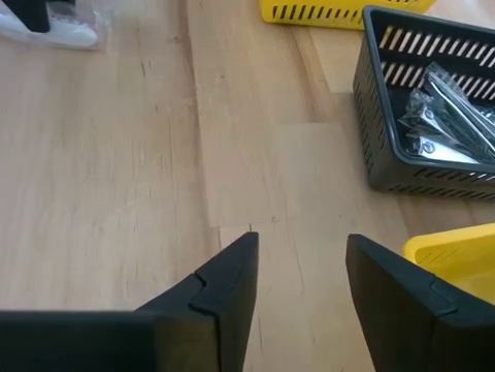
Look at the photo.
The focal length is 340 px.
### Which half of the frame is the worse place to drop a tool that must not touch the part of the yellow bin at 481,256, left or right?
right

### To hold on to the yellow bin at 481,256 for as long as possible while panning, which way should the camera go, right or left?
right

